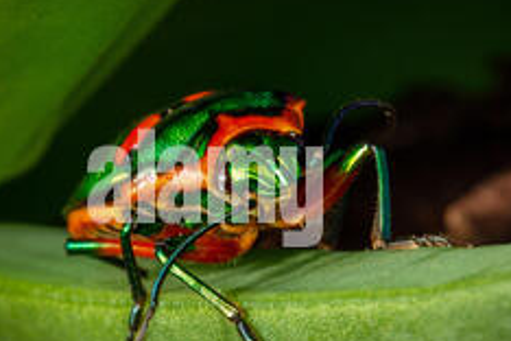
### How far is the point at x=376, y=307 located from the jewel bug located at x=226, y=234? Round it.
1 cm

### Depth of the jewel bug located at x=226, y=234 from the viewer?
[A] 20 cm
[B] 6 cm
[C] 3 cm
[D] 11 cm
B

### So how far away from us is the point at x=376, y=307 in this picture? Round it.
5 cm

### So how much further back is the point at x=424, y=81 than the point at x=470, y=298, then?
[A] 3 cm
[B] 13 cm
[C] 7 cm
A

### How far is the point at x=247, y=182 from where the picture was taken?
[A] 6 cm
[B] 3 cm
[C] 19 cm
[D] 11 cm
A

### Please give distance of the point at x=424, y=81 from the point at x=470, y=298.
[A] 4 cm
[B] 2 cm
A

